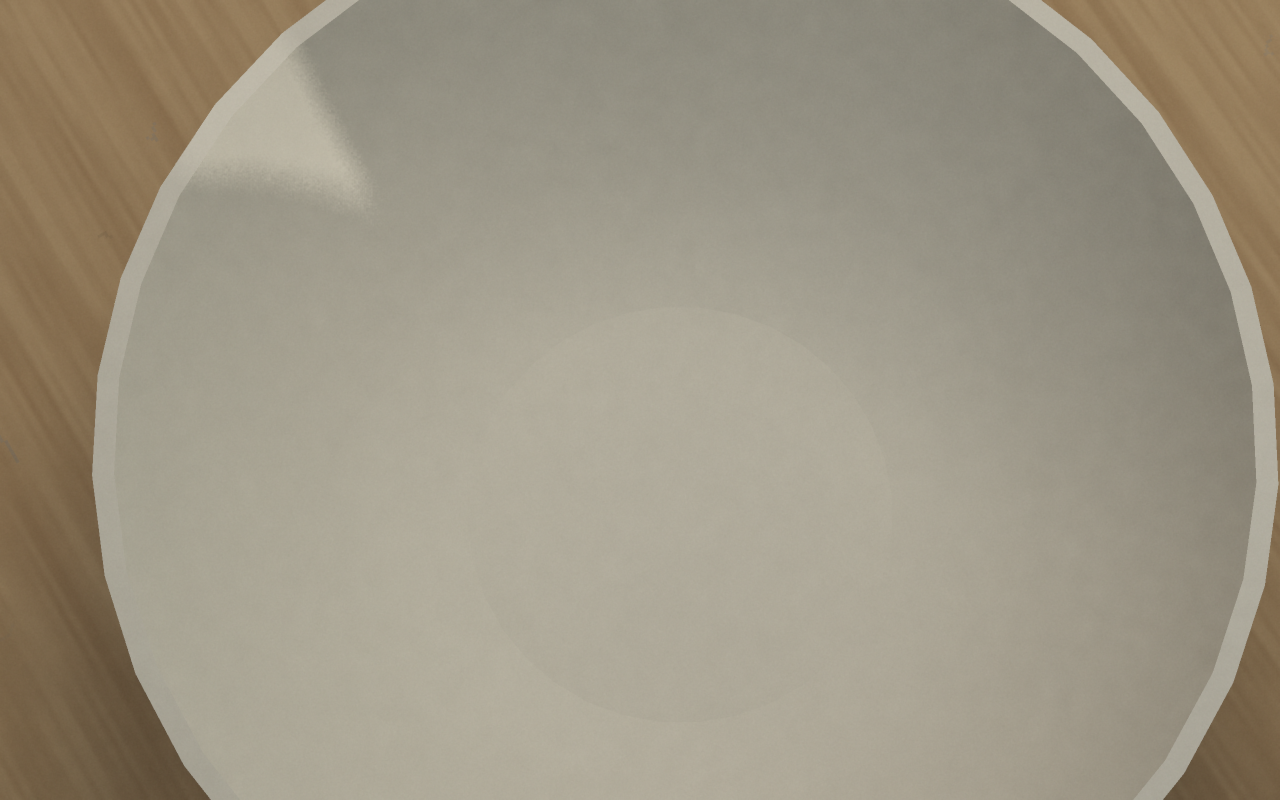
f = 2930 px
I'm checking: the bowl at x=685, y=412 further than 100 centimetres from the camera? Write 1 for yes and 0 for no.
0

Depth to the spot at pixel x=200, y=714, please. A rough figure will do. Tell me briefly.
40 centimetres.

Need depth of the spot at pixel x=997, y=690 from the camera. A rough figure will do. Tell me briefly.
That's 43 centimetres.

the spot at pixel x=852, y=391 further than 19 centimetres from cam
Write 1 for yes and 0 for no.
1

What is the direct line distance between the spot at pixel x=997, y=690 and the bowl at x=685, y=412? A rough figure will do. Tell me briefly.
My estimate is 7 centimetres.

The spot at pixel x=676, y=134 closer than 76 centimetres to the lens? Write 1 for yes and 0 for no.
1

